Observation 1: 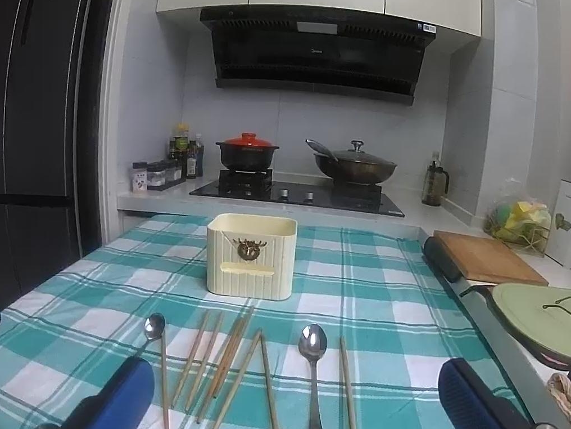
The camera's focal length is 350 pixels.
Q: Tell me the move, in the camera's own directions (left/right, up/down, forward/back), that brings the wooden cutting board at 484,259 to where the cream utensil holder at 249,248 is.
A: left by 50.8 cm, up by 1.9 cm, back by 11.3 cm
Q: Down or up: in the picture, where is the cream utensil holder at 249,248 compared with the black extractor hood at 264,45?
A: down
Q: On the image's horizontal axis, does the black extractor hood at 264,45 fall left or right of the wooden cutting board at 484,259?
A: left
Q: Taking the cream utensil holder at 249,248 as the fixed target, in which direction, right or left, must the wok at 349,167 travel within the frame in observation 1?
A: left
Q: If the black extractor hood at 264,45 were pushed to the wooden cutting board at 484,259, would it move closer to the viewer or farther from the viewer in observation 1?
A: closer
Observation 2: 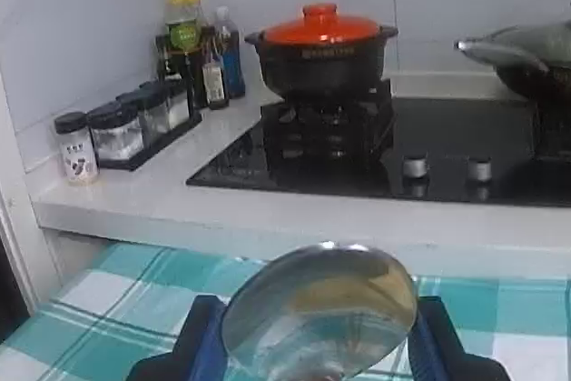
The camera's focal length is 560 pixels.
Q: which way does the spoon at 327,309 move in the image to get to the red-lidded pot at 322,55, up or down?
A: up
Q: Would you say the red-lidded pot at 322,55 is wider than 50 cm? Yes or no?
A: no
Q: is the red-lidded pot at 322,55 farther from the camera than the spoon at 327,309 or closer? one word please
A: farther
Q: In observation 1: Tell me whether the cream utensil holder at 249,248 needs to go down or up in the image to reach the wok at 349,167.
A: up
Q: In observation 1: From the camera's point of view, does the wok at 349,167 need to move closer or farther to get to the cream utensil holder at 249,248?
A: closer
